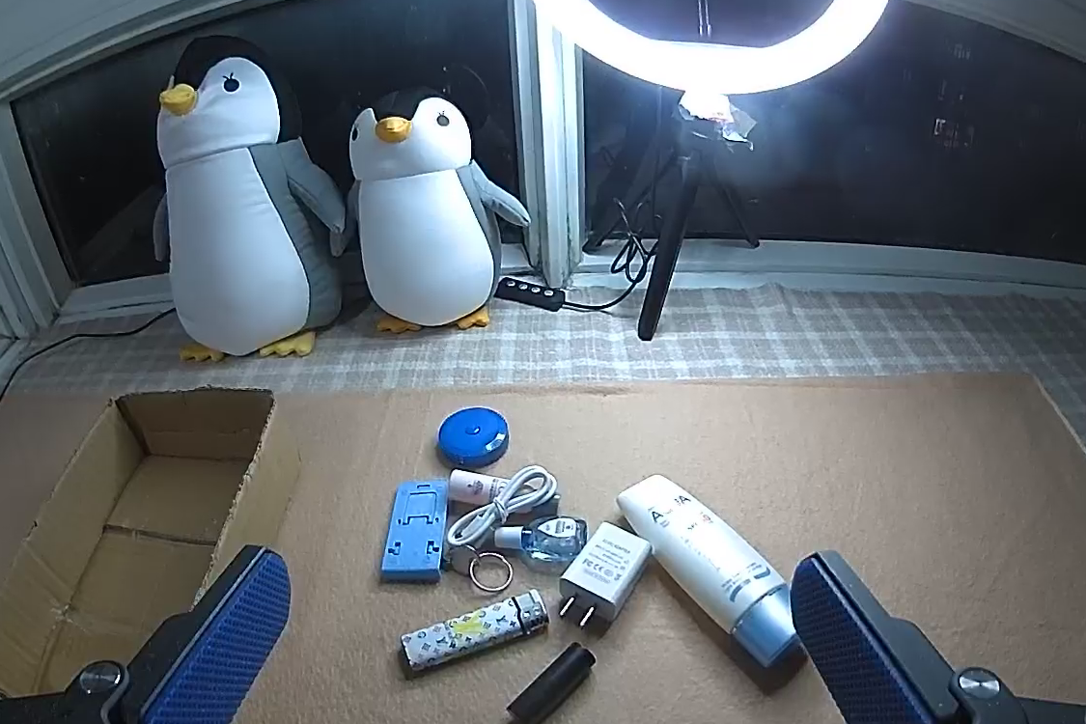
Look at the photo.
Q: From the camera, how far is the blue cap at <473, 439>? [inches]
A: 16.3 inches
Q: Check the length of the white charger plug at <601, 578>. [inches]
A: 2.3 inches
Q: i need the depth for the patterned lighter at <488, 626>
[inches]
A: 12.0 inches
Q: I'd like the distance from the camera to the white charger plug at <601, 578>. [inches]
A: 12.3 inches
